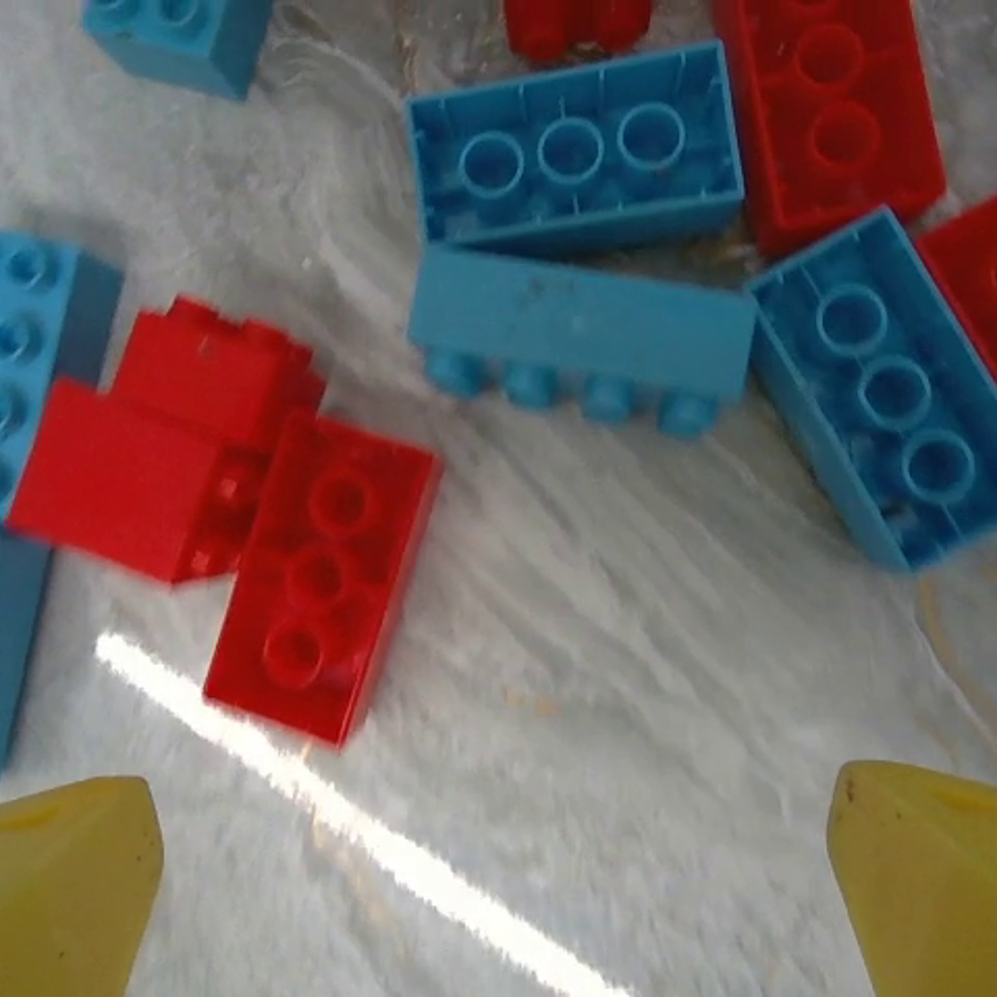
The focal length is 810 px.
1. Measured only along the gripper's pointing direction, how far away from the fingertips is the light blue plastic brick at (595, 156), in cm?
10.7 cm
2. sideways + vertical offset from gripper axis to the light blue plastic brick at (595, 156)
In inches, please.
0.8 in to the right; 2.6 in up
